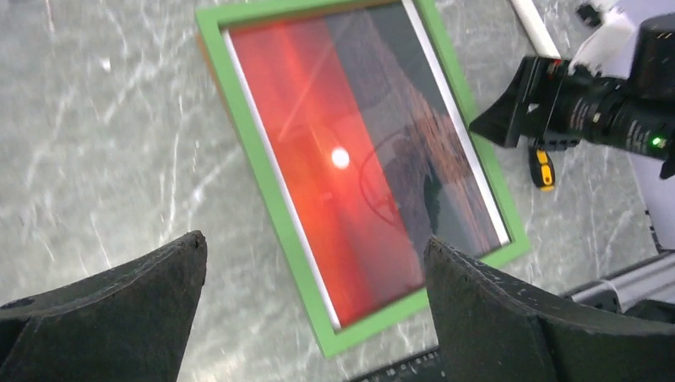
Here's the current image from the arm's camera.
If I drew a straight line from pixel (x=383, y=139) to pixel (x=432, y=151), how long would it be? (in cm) 7.8 cm.
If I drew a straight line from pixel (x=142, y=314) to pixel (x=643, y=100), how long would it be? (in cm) 41.7 cm.
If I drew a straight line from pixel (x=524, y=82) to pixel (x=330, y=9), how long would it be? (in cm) 27.1 cm.
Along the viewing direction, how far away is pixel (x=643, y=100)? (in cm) 32.9 cm.
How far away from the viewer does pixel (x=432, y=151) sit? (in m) 0.526 m.
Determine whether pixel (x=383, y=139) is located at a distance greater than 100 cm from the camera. No.
